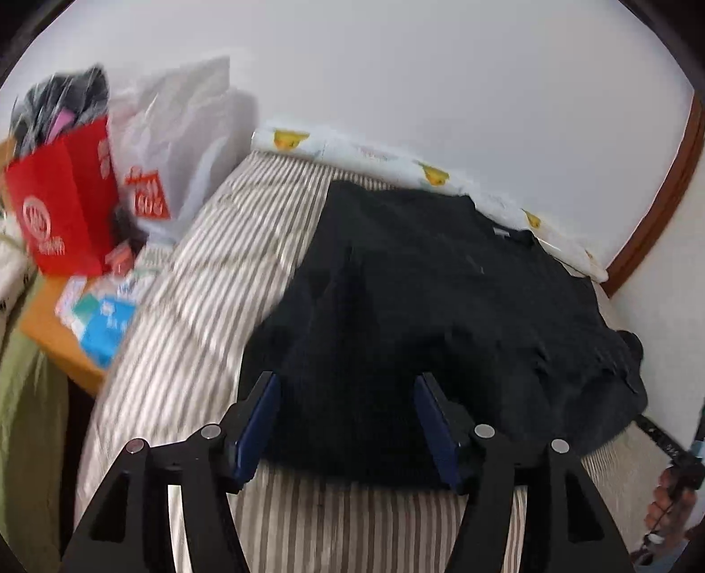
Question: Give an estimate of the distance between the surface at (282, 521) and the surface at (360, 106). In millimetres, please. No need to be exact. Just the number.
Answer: 515

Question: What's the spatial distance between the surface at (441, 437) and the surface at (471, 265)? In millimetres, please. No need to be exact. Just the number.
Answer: 251

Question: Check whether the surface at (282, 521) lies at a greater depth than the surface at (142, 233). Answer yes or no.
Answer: no

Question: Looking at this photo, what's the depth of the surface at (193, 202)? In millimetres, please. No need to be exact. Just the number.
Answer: 372

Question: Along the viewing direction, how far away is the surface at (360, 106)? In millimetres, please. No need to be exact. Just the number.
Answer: 388

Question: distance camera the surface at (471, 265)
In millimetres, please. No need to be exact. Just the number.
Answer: 293

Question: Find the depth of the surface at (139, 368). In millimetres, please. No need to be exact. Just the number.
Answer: 142

